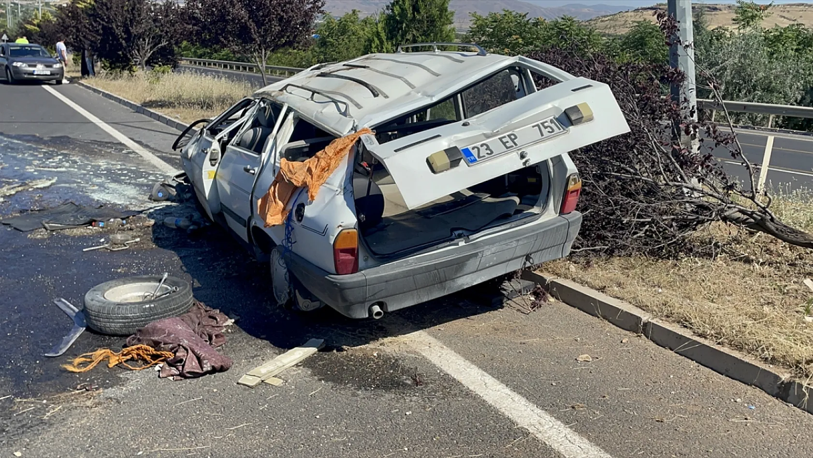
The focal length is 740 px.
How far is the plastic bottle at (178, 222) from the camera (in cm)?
772.7
